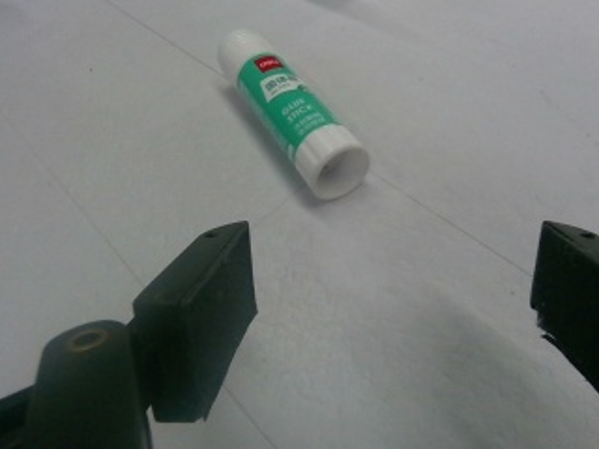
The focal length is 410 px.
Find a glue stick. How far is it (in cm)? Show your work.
Location: (328, 156)
Edge pixels: (269, 128), (313, 95)
Size in pixels = √((313 - 269)² + (128 - 95)²) = 55 px
True size ≈ 2.1 cm
Depth = focal length · true size / size in pixels = 410 · 2.1 / 55 = 15.7 cm
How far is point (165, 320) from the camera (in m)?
0.064
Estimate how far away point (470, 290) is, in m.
0.139
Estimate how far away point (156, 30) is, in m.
0.244
